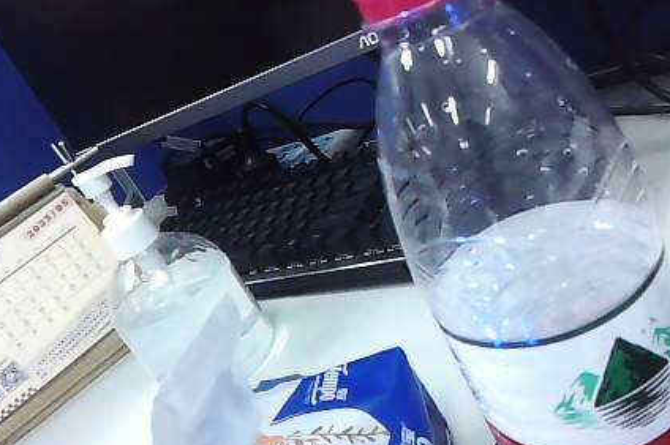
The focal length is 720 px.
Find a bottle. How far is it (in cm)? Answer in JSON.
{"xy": [531, 240], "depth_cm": 16.2}
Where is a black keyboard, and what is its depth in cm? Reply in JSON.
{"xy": [307, 228], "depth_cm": 53.2}
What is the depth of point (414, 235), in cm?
17.5
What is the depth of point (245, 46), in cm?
52.8
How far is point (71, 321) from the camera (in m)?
0.578
